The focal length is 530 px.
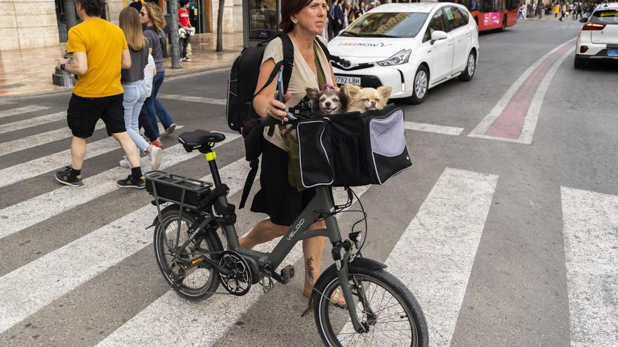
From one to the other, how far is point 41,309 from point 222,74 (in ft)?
35.7

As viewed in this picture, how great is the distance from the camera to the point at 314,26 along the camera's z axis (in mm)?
2822

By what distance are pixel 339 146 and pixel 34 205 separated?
3.78 m

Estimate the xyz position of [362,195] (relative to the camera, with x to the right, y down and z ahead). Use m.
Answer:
(0.54, 0.22, 5.37)

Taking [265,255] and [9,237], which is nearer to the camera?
[265,255]

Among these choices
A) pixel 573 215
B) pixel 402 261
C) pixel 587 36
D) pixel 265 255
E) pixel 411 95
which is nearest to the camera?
pixel 265 255

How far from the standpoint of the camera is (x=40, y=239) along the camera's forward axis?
169 inches

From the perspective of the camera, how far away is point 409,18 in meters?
10.0

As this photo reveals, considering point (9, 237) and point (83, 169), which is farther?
point (83, 169)

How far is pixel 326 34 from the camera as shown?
20391 millimetres

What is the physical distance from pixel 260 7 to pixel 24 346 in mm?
13793

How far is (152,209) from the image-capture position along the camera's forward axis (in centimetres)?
493

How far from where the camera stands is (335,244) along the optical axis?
2672 mm

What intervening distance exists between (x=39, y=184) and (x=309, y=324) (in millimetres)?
3788

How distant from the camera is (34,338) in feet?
9.83

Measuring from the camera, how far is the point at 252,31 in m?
15.9

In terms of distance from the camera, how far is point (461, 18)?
11.4 m

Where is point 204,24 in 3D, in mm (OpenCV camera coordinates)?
(-5150, -7304, 26109)

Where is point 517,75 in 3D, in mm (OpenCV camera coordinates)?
(5000, -2361, 12781)

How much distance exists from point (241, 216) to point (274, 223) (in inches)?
67.8

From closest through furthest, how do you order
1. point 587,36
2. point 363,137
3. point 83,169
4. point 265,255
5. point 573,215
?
point 363,137
point 265,255
point 573,215
point 83,169
point 587,36

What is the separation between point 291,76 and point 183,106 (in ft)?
22.9

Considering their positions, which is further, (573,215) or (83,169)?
(83,169)
